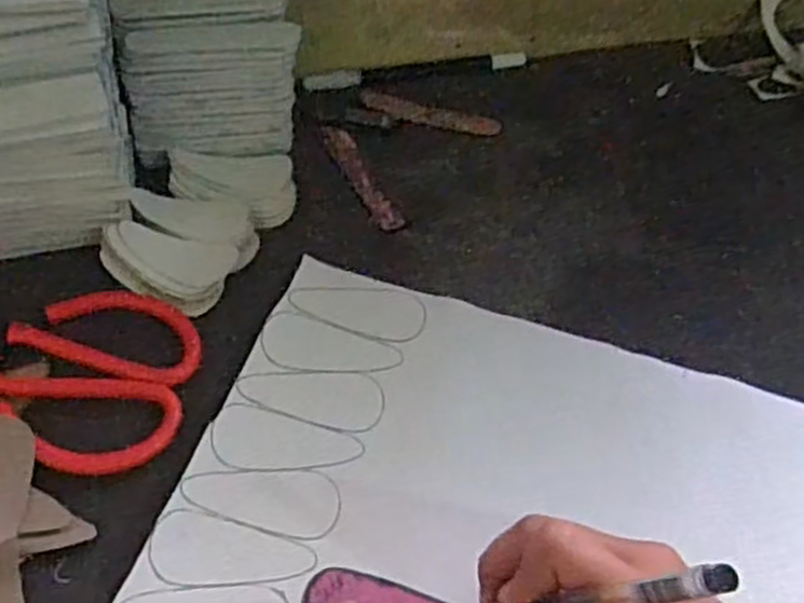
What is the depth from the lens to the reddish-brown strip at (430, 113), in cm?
50.0
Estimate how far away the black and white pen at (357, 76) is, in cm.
51.7
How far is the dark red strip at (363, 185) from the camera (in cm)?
47.3
